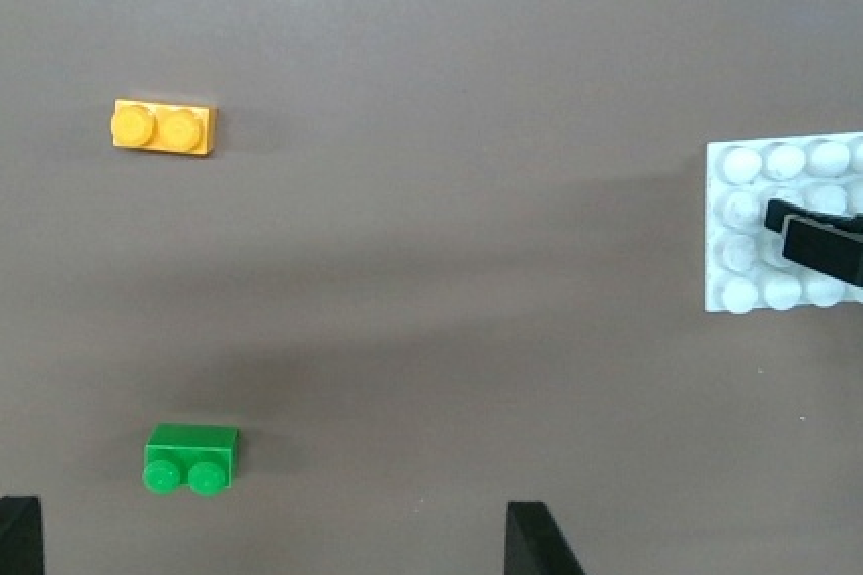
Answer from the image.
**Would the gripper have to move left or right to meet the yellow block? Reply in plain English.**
With the gripper as reference, the yellow block sits to the left.

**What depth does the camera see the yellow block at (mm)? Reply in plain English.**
In camera coordinates, the yellow block has a depth of 525 millimeters.

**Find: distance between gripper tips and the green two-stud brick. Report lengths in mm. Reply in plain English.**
The distance separating the green two-stud brick from the fingertips is 418 millimeters.

